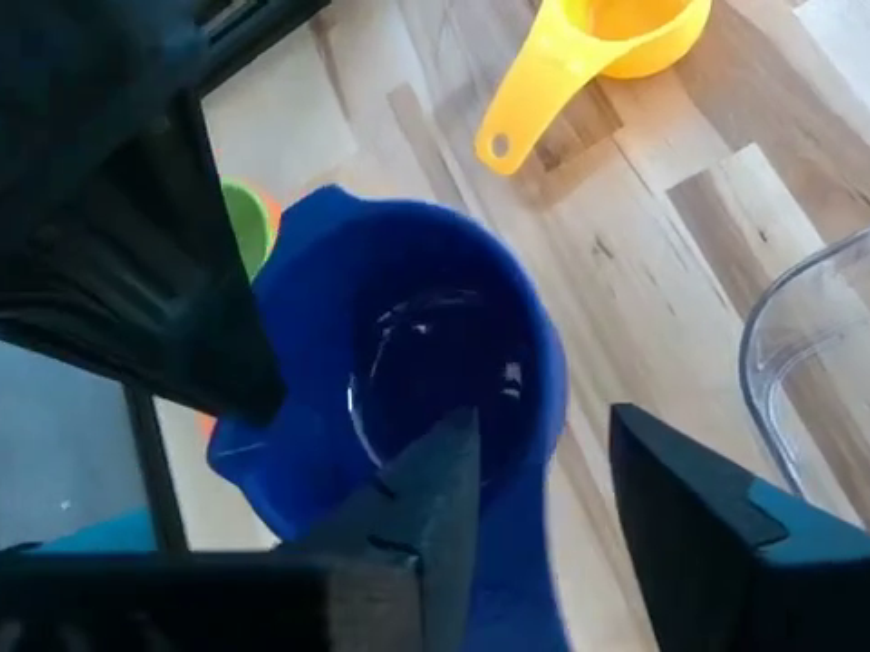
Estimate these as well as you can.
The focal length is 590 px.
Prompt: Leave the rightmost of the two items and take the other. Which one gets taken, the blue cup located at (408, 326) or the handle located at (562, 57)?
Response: the blue cup

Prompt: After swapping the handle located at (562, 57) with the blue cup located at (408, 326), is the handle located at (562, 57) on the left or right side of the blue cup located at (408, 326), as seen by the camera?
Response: left

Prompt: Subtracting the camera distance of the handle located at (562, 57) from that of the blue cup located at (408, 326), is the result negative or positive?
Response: negative

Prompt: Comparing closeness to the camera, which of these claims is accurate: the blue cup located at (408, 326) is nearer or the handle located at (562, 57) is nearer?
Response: the blue cup is nearer

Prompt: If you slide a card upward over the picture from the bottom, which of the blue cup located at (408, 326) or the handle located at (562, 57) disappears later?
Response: the handle

